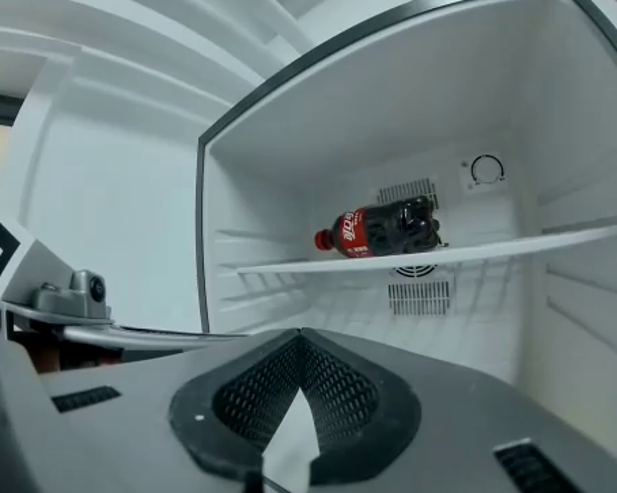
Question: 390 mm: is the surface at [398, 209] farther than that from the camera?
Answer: No

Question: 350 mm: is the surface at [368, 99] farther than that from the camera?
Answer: No

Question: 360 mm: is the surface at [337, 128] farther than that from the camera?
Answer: No

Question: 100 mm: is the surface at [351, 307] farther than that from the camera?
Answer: Yes

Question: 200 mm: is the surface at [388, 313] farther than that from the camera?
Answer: Yes

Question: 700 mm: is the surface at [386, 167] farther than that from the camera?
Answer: No

